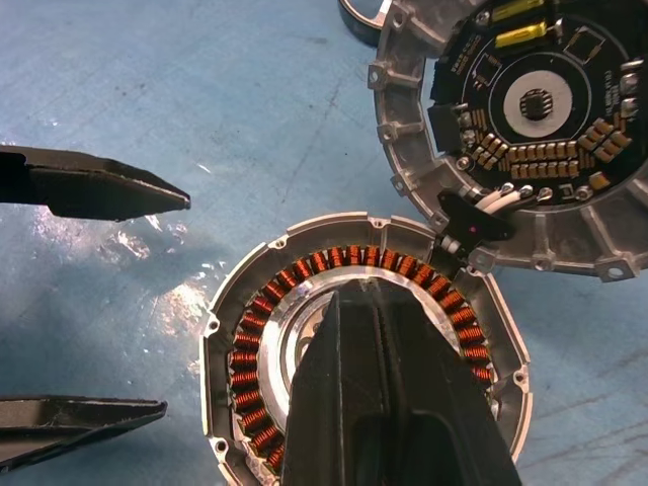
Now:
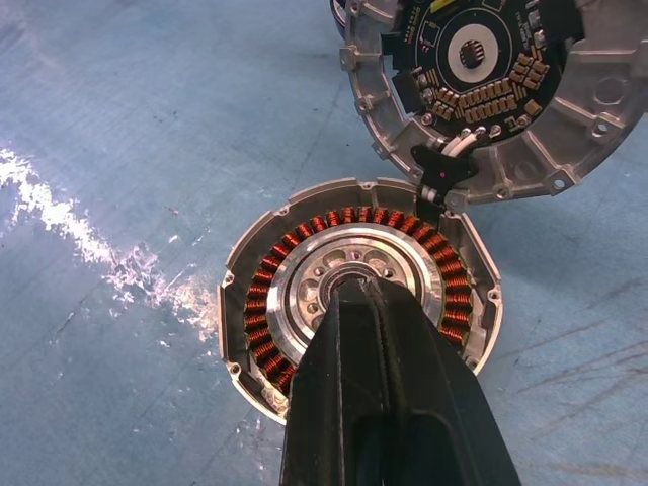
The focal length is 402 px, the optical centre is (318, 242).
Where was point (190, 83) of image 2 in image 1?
[162, 51]
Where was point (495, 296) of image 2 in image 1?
[521, 378]
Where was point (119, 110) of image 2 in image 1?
[73, 73]
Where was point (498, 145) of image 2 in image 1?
[547, 212]
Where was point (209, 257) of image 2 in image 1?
[181, 276]
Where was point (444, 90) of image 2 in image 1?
[491, 137]
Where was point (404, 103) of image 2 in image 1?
[437, 140]
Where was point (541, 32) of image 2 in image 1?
[632, 100]
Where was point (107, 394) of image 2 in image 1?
hidden
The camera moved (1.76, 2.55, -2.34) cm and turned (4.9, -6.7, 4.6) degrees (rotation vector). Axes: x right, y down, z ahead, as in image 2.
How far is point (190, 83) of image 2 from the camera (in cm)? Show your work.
Match in image 1: (162, 51)
Lens distortion: small
Corrected for the turn = (162, 51) rotated by (-4.9, 6.7, -4.6) degrees = (206, 108)
Parallax in y = 108 - 83 = 25 px
Pixels from centre = 108 - 242 = -134 px
Depth = (focal length · move down - pixels from centre · move ahead) / parallax = (402 · 2.55 - (-134) · (-2.34)) / 25 = (1025.1 - 313.56) / 25 = 711.54 / 25 = 28.5 cm
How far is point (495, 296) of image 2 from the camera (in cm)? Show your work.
Match in image 1: (521, 378)
Lens distortion: small
Corrected for the turn = (521, 378) rotated by (-4.9, 6.7, -4.6) degrees = (605, 408)
Parallax in y = 408 - 296 = 112 px
Pixels from centre = 408 - 242 = 166 px
Depth = (focal length · move down - pixels from centre · move ahead) / parallax = (402 · 2.55 - 166 · (-2.34)) / 112 = (1025.1 - (-388.44)) / 112 = 1413.54 / 112 = 12.6 cm
